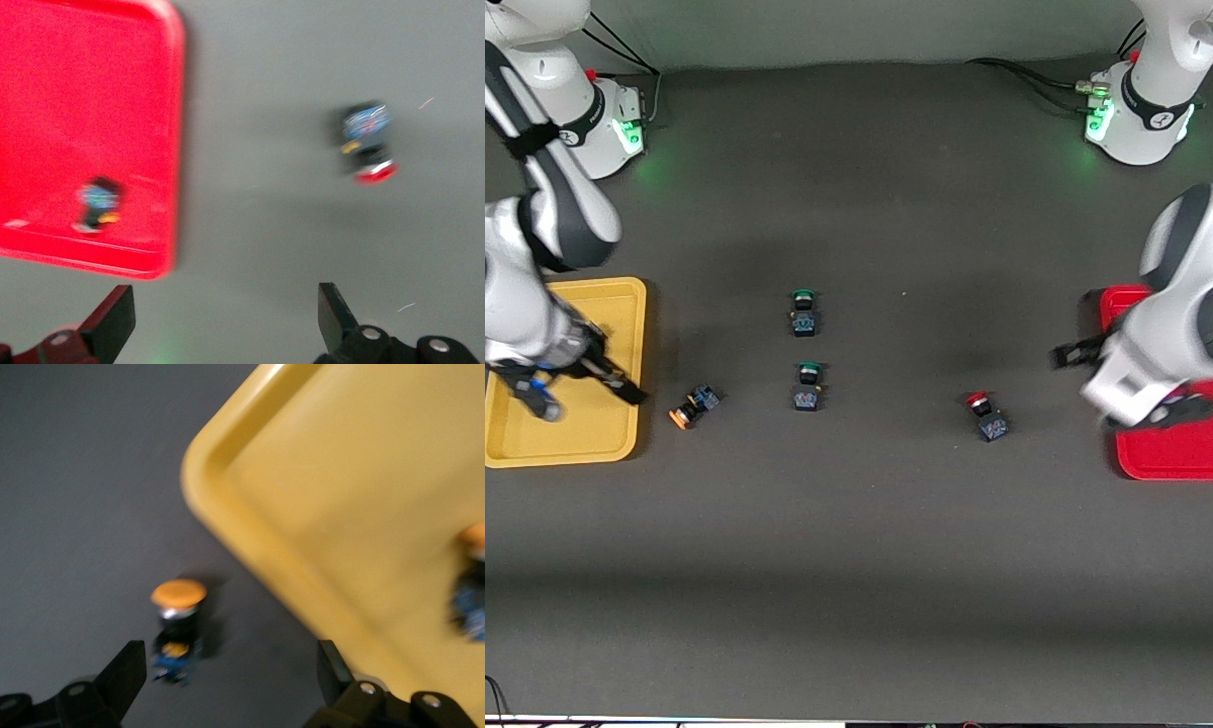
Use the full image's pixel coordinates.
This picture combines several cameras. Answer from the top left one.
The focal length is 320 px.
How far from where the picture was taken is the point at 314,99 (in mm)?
324

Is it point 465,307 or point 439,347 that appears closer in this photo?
point 439,347

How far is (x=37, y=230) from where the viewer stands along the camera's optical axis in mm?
430

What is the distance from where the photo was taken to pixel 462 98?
310 mm

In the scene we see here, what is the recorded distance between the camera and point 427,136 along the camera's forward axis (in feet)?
1.079

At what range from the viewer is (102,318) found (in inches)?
4.70

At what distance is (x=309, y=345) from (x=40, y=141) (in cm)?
46.3

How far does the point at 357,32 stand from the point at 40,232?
1.507 feet

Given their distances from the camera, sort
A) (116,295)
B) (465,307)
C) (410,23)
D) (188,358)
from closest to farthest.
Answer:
(116,295)
(410,23)
(465,307)
(188,358)

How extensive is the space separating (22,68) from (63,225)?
0.199 m

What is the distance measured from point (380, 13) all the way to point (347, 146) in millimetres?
125

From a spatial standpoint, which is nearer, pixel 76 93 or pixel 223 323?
pixel 76 93

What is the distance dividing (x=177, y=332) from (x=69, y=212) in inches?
9.61

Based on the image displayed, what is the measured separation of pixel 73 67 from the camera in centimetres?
33.2

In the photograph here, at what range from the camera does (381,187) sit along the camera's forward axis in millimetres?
357

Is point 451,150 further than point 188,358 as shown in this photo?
No

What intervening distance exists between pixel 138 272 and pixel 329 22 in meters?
0.368

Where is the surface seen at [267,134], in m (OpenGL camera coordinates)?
(0.028, 0.051, -0.344)

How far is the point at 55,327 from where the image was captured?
20.11 inches

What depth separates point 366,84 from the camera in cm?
31.3

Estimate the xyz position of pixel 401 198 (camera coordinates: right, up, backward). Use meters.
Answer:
(0.184, -0.020, -0.361)

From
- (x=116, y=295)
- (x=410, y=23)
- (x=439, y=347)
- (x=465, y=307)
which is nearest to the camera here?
(x=439, y=347)

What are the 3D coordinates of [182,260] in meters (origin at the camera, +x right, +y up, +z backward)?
(-0.082, -0.106, -0.429)
